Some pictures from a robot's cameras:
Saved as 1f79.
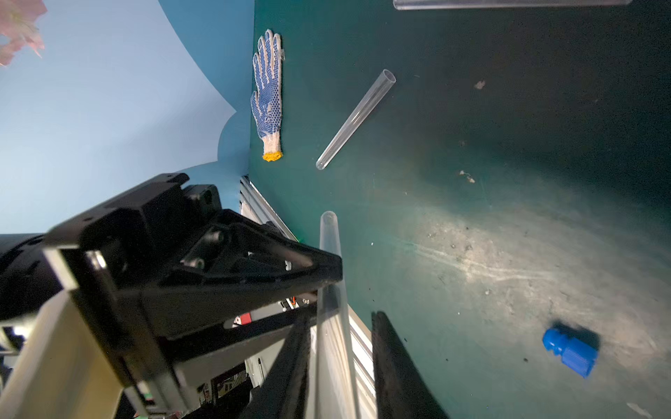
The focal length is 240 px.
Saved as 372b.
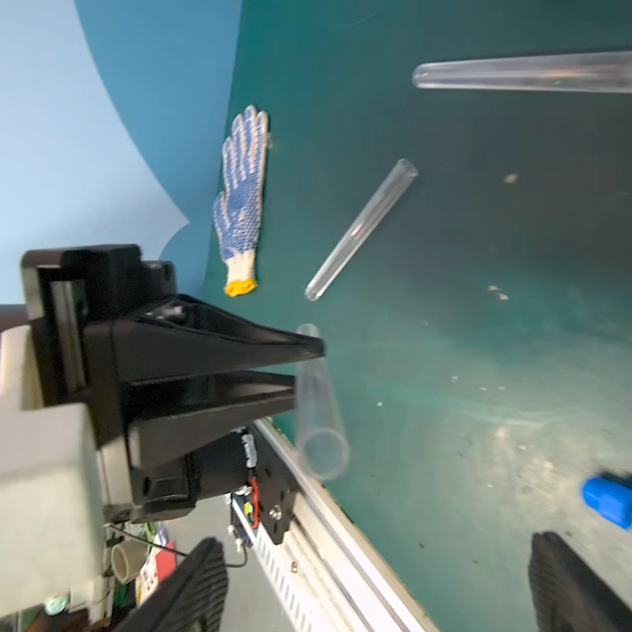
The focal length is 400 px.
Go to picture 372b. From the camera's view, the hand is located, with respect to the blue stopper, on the left.
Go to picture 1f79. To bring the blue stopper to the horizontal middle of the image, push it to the left.
